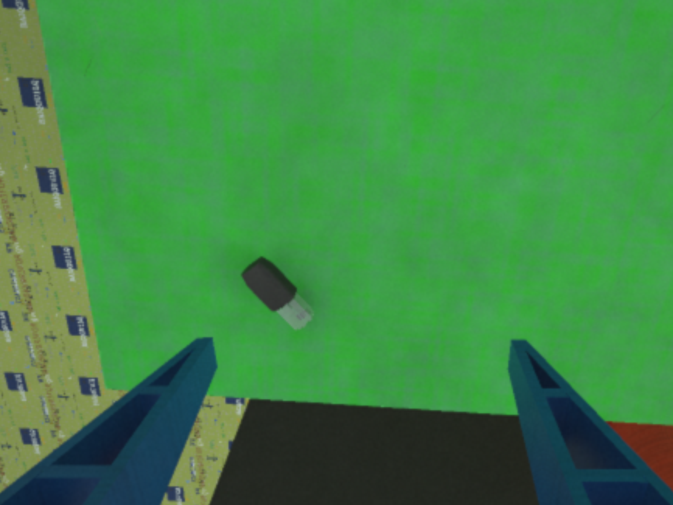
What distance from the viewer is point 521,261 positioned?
248 millimetres

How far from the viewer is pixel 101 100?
0.780ft

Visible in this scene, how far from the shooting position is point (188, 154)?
0.244 meters

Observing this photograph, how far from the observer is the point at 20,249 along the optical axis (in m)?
1.116

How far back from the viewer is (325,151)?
0.773 ft

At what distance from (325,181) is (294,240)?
34 mm

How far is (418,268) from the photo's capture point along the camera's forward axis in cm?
25.6

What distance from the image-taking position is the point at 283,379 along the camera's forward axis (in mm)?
295

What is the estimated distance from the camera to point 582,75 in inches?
8.17

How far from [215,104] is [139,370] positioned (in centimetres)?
15.5

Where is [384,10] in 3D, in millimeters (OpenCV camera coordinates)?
(20, -98, 207)

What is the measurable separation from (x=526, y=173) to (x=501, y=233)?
32 mm

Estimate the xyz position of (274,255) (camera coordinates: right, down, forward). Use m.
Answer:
(-0.029, 0.001, 0.262)

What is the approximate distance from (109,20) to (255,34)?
59 millimetres

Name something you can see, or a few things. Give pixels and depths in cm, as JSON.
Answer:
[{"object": "plug", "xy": [277, 292], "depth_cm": 25.7}]
